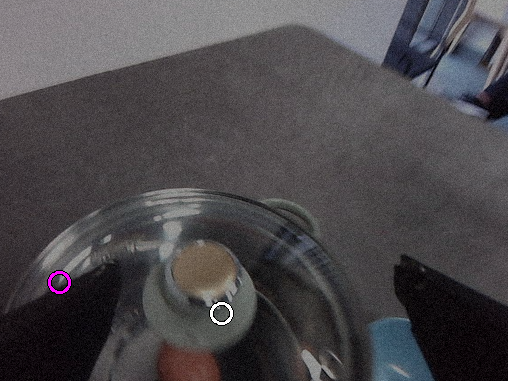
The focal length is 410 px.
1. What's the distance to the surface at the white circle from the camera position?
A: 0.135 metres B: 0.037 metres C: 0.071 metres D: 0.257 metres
D
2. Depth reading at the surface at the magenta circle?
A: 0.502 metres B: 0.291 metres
B
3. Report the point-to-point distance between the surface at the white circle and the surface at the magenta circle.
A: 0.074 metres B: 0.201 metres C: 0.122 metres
C
